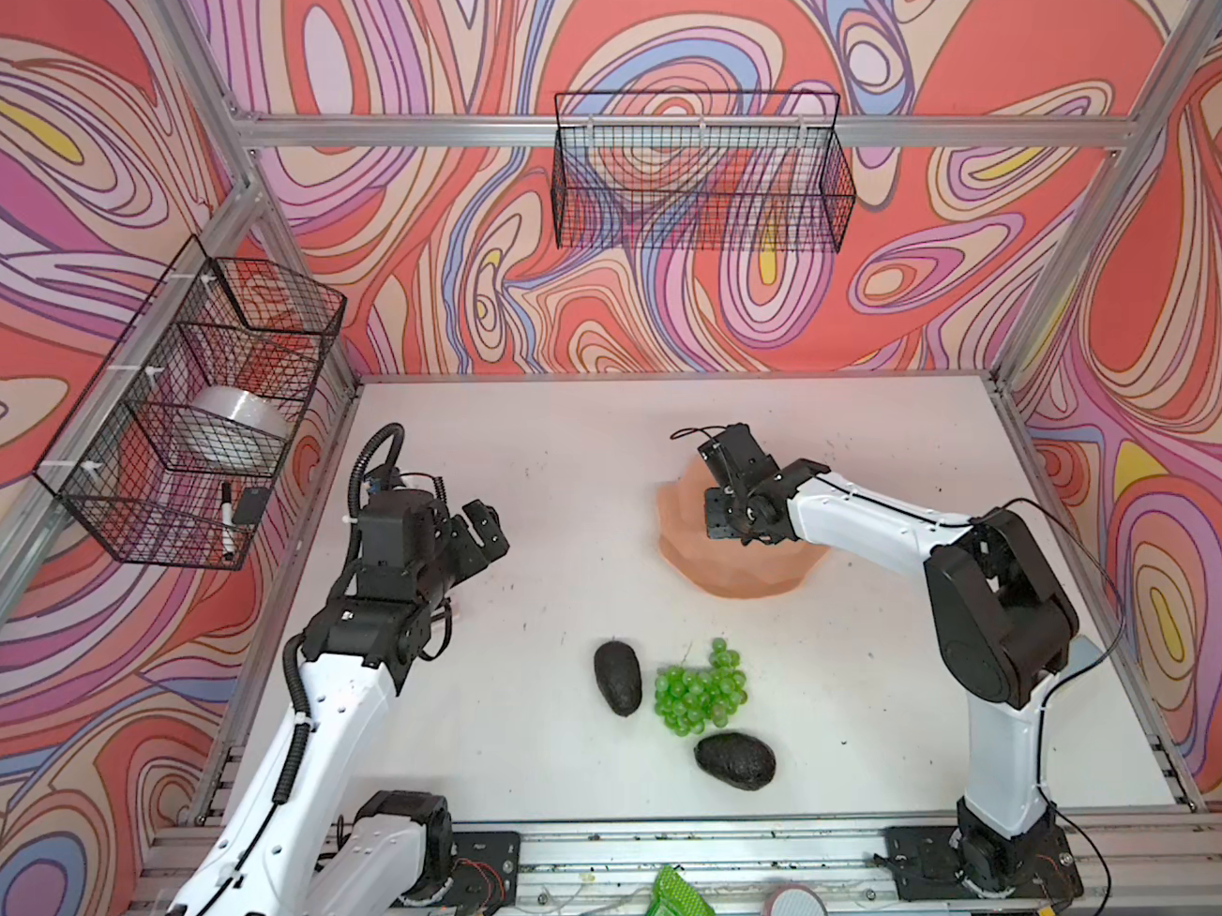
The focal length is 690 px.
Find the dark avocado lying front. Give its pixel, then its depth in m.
(742, 761), 0.774 m
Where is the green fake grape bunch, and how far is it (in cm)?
(689, 701), 80.5 cm
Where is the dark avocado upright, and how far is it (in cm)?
(618, 673), 84.0 cm
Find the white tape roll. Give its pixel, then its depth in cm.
(249, 417), 73.7 cm
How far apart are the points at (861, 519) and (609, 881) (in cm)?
48.4
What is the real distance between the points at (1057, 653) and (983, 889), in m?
0.35
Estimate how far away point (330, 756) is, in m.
0.46
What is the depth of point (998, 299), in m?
1.18
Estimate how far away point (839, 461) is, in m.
1.13
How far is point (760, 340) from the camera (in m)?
1.23
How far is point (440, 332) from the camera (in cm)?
119.8
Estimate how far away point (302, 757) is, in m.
0.46
